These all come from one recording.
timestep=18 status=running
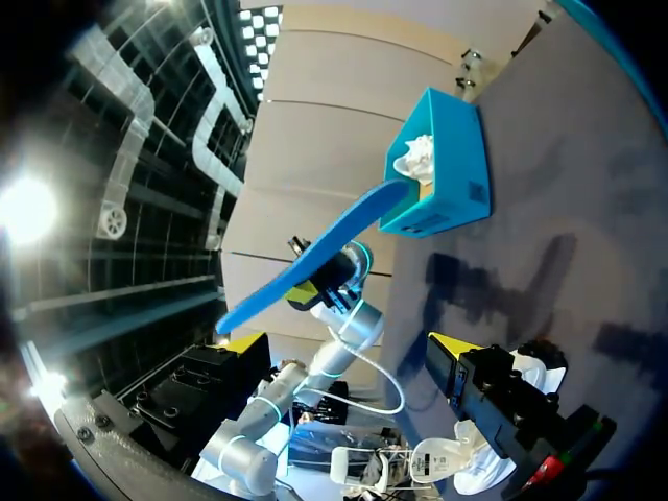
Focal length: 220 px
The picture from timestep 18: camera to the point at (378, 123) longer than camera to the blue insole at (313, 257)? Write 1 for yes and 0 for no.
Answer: 1
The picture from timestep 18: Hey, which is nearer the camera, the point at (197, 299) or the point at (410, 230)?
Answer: The point at (410, 230).
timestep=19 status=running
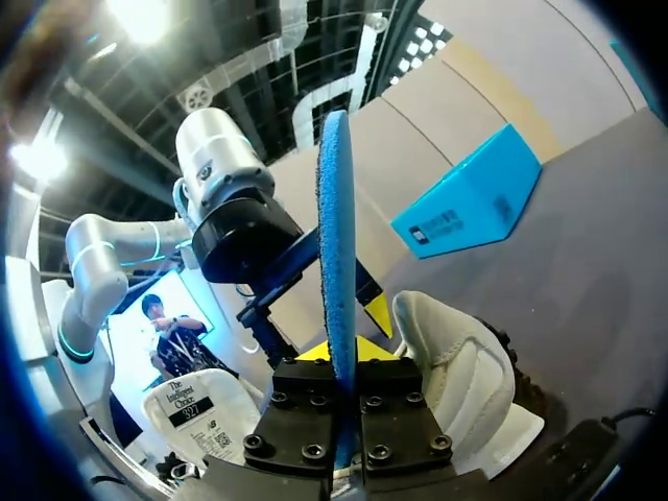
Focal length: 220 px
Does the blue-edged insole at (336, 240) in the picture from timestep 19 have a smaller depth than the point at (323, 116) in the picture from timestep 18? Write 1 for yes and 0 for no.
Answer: 1
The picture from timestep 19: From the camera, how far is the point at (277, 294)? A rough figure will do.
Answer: 8 inches.
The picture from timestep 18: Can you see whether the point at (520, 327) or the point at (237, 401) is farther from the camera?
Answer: The point at (520, 327).
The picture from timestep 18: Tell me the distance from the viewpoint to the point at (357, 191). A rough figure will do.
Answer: 74 inches.
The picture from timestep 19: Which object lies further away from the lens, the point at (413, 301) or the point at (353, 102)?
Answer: The point at (353, 102).
